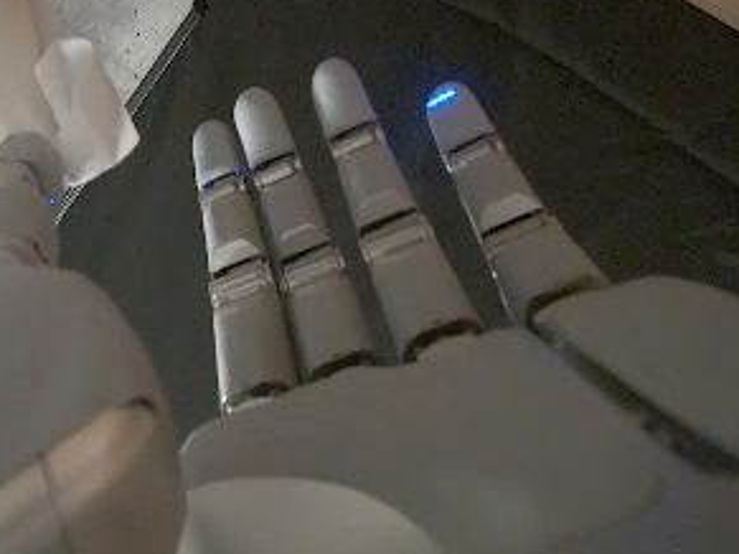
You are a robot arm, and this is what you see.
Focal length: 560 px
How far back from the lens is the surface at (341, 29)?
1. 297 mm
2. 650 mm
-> 2.
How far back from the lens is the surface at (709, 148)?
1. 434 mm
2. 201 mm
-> 1.
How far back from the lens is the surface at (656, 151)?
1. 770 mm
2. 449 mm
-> 2.
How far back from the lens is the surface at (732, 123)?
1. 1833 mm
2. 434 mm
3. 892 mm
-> 2.
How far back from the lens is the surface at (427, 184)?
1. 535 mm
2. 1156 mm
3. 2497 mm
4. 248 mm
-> 1.
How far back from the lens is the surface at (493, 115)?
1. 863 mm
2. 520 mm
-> 2.
